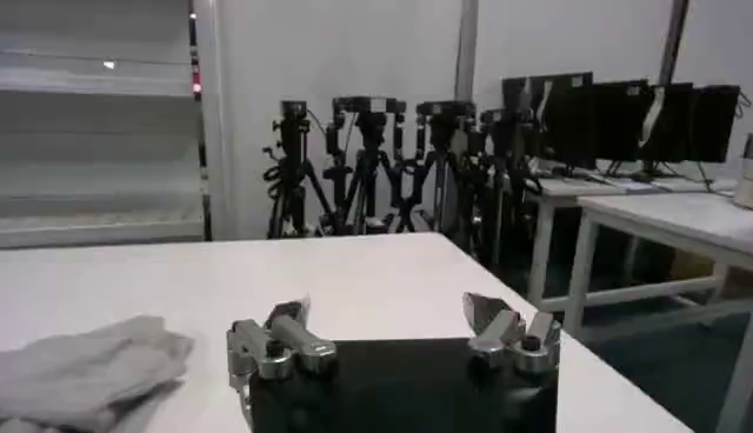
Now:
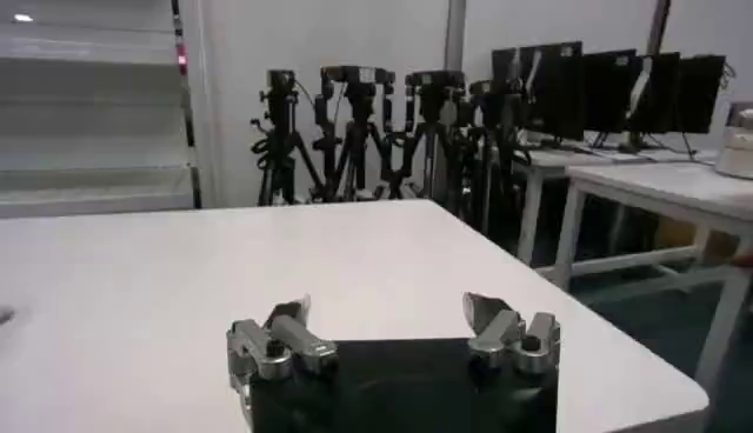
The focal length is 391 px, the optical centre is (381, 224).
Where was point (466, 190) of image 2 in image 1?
[476, 218]
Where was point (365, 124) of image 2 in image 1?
[375, 153]
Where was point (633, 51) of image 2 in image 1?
[645, 81]
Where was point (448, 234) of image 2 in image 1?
[458, 270]
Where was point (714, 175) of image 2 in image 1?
[731, 207]
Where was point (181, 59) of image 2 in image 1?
[196, 87]
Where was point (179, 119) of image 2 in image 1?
[193, 147]
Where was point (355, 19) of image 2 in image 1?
[368, 50]
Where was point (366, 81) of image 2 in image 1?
[377, 111]
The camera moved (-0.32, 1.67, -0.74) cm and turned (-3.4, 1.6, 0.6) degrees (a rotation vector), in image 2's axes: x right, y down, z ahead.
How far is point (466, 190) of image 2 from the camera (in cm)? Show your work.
Same point in image 1: (476, 218)
Lens distortion: small
Corrected for the turn = (476, 218) rotated by (3.4, -1.6, -0.6) degrees = (465, 194)
Parallax in y = 194 - 190 = 4 px, too small to triangulate
Estimated depth: about 133.3 cm
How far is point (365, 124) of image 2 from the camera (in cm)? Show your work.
Same point in image 1: (375, 153)
Lens distortion: small
Corrected for the turn = (375, 153) rotated by (3.4, -1.6, -0.6) degrees = (363, 129)
Parallax in y = 129 - 124 = 5 px, too small to triangulate
Estimated depth: about 131.2 cm
